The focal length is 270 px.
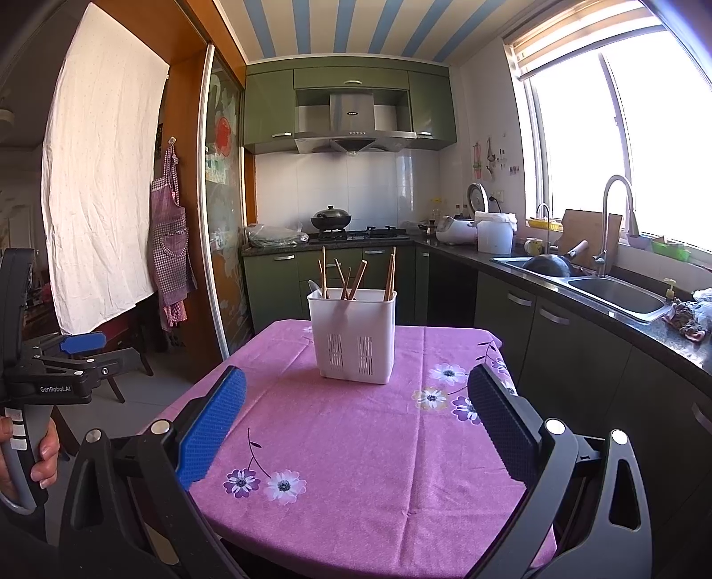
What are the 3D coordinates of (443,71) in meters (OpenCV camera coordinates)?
(0.798, -1.975, 1.739)

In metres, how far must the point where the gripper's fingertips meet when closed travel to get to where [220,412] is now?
0.066

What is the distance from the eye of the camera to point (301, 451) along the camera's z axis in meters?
0.326

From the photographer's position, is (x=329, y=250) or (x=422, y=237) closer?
(x=329, y=250)

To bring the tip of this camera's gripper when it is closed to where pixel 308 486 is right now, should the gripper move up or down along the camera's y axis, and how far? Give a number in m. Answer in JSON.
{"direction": "down", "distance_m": 0.195}

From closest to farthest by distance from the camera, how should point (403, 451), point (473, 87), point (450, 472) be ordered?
point (450, 472) → point (403, 451) → point (473, 87)

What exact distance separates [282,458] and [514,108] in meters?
2.069

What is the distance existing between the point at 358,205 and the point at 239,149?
1.173 meters

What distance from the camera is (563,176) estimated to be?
116.5 cm

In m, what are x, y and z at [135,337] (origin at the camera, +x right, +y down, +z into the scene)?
(-1.644, 0.326, 1.568)

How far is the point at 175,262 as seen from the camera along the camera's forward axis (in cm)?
125.5

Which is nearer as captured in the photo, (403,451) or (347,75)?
(403,451)

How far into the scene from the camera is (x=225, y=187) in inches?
63.21

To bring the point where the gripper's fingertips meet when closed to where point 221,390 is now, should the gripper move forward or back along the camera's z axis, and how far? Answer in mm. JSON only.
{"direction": "back", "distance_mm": 38}

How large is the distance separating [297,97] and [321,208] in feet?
3.485

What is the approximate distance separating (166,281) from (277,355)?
107.1 cm

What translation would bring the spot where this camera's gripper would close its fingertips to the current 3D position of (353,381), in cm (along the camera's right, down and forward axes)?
(-0.2, 12.4, 35.9)

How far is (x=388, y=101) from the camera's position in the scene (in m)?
2.060

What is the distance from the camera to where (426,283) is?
1.844 metres

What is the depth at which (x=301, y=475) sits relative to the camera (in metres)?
0.285

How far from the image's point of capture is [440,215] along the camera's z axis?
7.921 ft

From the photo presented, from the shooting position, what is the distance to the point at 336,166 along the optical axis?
231.4 cm

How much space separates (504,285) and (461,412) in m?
0.731

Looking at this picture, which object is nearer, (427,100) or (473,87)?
(473,87)

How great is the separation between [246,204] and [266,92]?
0.972 meters

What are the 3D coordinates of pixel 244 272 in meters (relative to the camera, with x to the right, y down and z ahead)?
(-0.841, -0.169, 2.008)

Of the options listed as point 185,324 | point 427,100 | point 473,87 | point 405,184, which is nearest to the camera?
point 185,324
